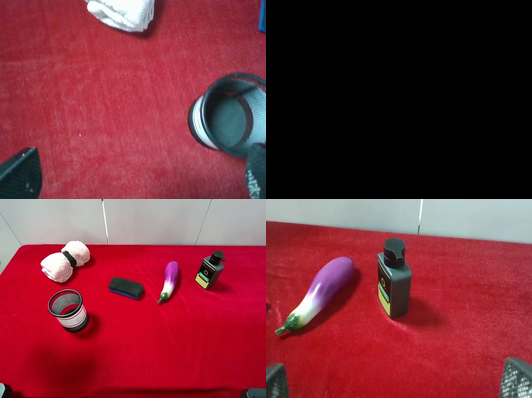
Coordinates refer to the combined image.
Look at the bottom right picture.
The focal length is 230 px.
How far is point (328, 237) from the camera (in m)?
0.654
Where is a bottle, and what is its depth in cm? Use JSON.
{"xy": [395, 279], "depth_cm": 37.7}
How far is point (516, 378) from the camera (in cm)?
10.5
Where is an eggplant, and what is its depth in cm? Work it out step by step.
Position in the image: (322, 293)
Endpoints: (284, 332), (349, 258)
Span in pixels = √((349 − 284)² + (332 − 258)²) = 98 px
Actual span ≈ 20.7 cm
Depth = focal length × actual span / span in pixels = 230 × 20.7 / 98 = 48.6 cm
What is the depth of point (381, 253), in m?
0.414
